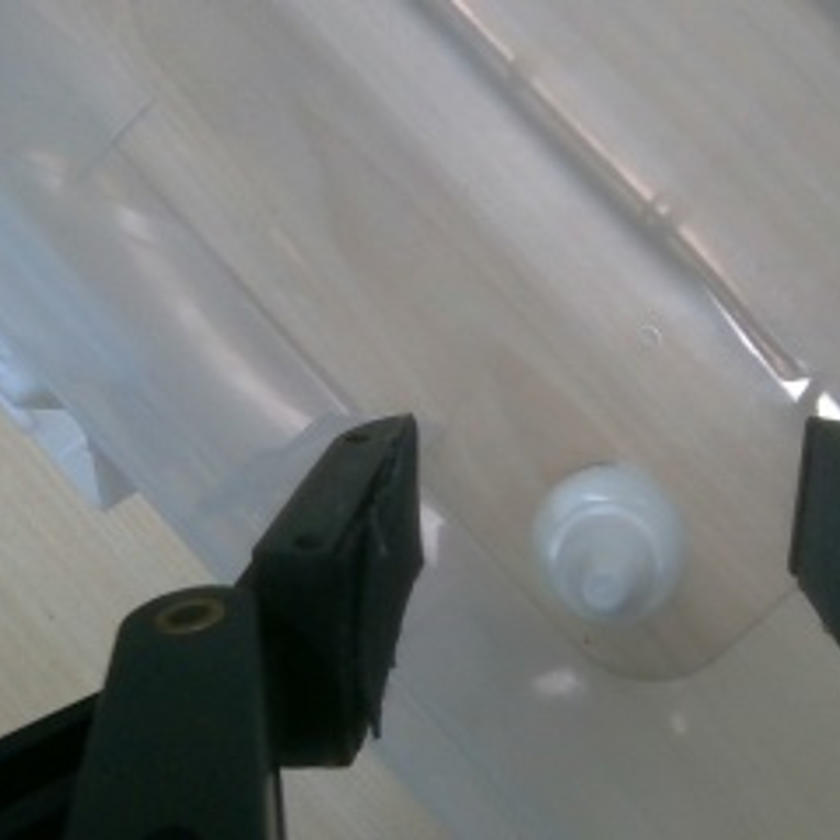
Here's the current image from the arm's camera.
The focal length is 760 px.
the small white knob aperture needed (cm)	3.8
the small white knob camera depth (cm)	20.1
